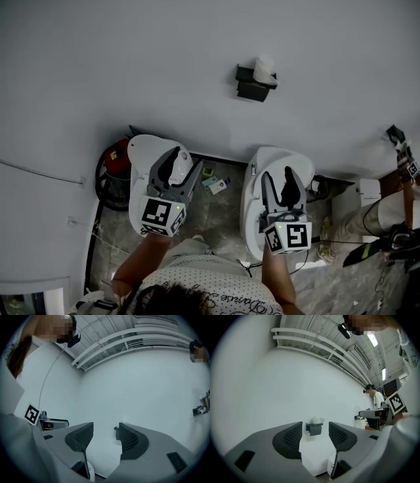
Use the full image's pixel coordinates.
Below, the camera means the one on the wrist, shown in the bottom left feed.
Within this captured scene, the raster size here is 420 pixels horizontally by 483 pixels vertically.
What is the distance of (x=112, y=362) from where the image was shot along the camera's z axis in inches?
39.42

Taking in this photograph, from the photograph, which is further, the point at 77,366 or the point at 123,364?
the point at 77,366

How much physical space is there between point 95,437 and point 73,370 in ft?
5.699

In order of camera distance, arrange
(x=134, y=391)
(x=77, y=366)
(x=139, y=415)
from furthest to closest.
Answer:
(x=77, y=366), (x=134, y=391), (x=139, y=415)

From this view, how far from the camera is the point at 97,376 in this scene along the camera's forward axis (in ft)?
3.489

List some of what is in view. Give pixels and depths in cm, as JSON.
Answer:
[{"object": "holder", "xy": [116, 433], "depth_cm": 42.6}]

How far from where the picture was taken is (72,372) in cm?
118.0

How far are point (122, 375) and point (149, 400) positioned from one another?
0.538 metres

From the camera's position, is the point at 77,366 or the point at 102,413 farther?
the point at 77,366

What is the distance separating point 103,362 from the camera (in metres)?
1.182

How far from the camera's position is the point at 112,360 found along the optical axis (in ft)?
3.412

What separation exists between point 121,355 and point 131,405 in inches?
47.79

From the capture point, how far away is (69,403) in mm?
998

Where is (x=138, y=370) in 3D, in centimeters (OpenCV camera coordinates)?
(52.1, -45.6, 64.1)

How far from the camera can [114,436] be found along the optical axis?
0.504 meters

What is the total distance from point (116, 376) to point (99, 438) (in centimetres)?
99.3

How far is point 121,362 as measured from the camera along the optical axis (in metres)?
0.856

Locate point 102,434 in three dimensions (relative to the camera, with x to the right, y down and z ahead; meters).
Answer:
(-0.042, 0.484, 0.583)
